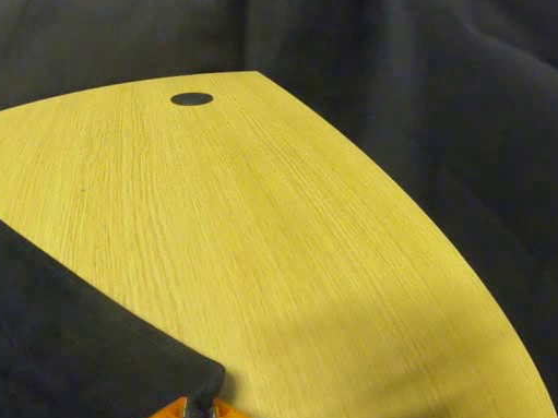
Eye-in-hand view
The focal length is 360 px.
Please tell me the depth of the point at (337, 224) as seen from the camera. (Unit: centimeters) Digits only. 27.6
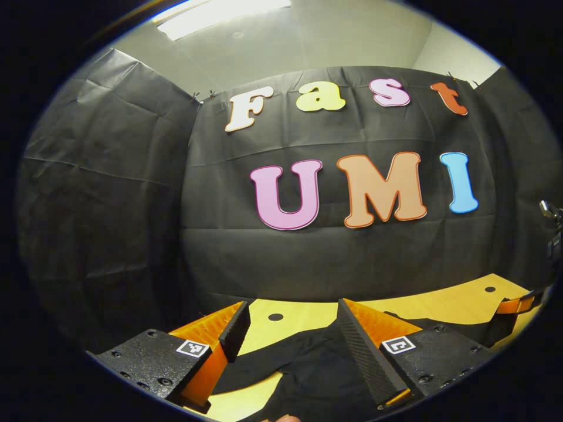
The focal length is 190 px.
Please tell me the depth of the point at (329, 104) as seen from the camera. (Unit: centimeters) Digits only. 71.4
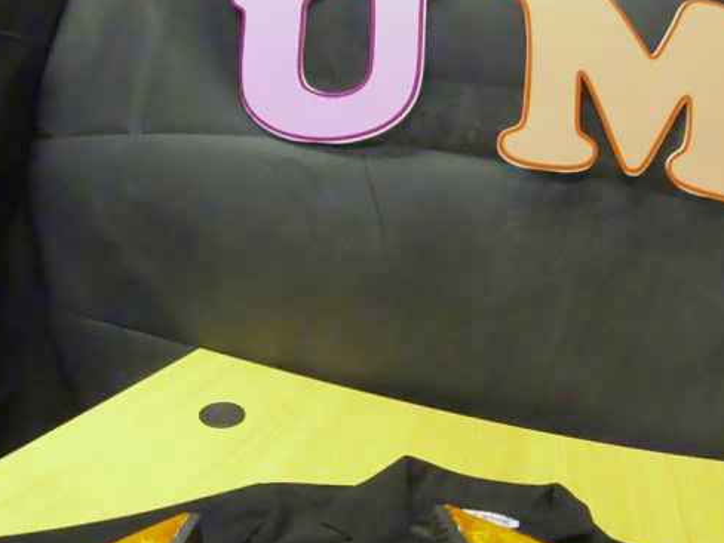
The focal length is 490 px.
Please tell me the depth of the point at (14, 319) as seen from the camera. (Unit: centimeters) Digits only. 79.6
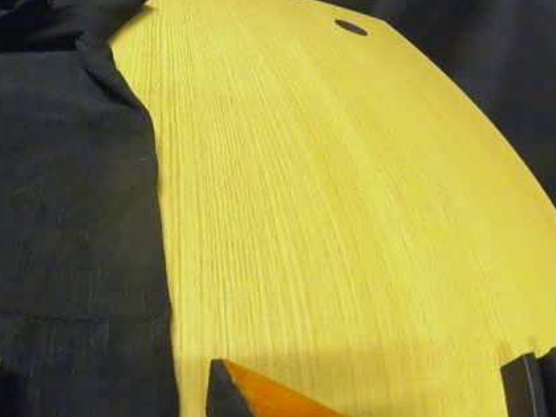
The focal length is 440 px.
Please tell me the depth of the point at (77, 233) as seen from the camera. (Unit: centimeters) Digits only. 18.8
